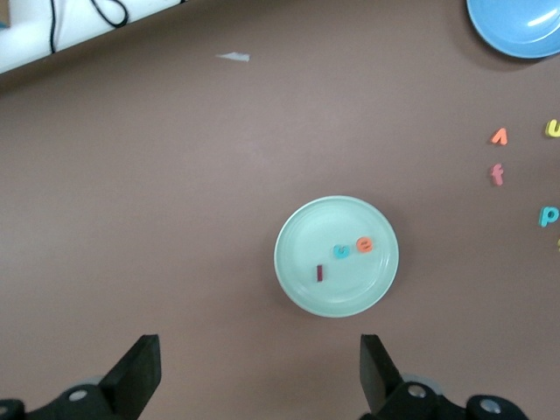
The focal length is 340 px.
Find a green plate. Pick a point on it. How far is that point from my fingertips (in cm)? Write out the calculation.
Where the fingertips would meet: at (261, 341), depth ≈ 16.4 cm
Green plate: at (356, 279), depth ≈ 56.1 cm
Ahead = object depth − fingertip depth = 56.1 − 16.4 = 39.7 cm
Right of the fingertips ≈ 13.2 cm
Down from the fingertips ≈ 4.7 cm
Straight-line distance = √(ahead² + right² + down²) = √(39.7² + 13.2² + 4.7²) = 42.1 cm
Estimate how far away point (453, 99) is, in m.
0.529
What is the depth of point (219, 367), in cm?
59.7
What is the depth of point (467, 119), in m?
0.531
